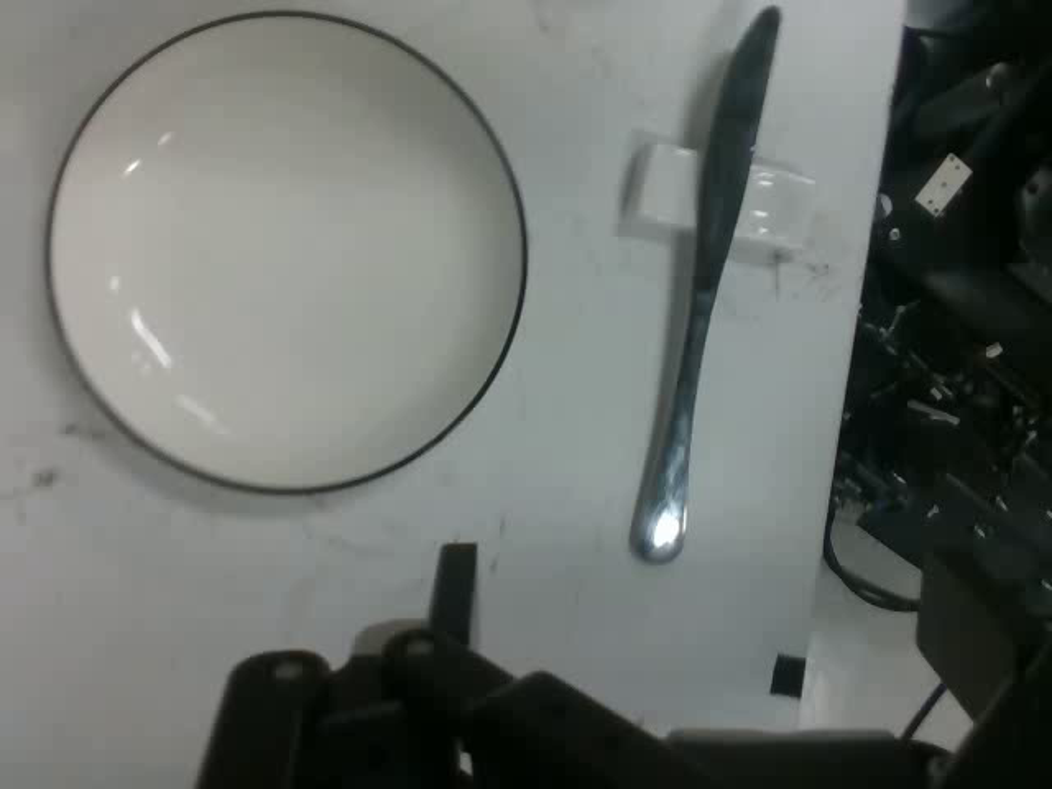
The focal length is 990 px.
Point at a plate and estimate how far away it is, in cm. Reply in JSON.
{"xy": [288, 247], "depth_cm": 39.9}
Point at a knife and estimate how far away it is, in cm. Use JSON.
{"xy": [705, 280], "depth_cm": 41.2}
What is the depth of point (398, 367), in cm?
40.6
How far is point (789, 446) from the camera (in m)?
0.43
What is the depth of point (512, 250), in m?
0.40
